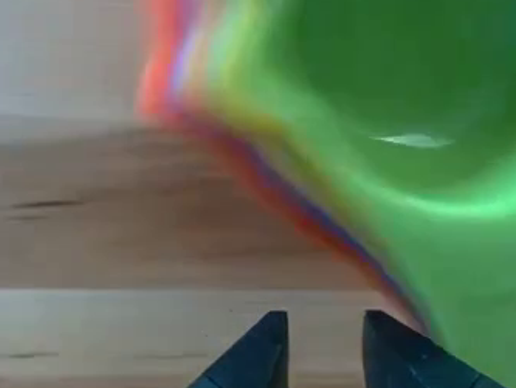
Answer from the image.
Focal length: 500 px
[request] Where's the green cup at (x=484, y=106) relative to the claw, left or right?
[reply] right
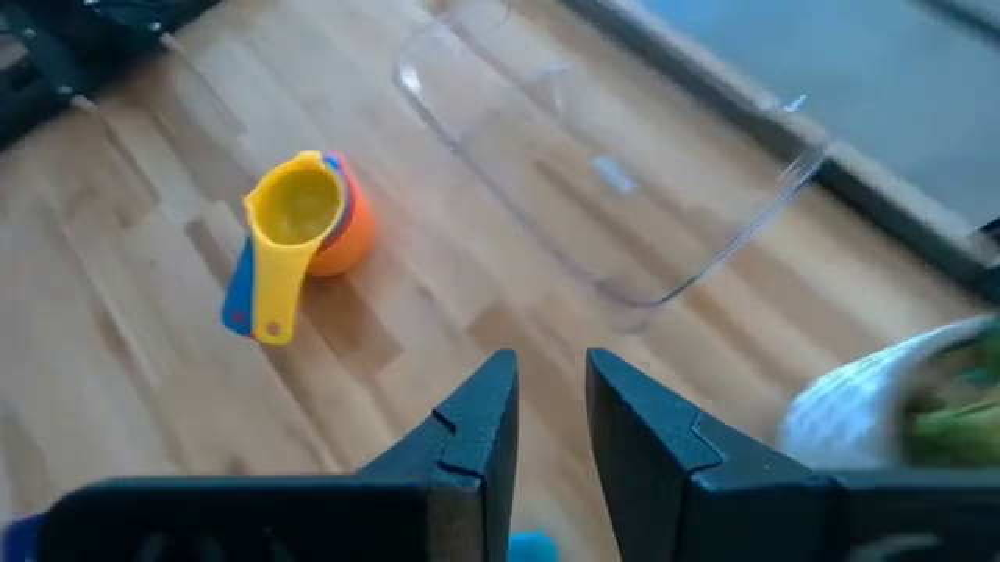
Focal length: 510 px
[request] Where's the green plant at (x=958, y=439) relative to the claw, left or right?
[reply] right
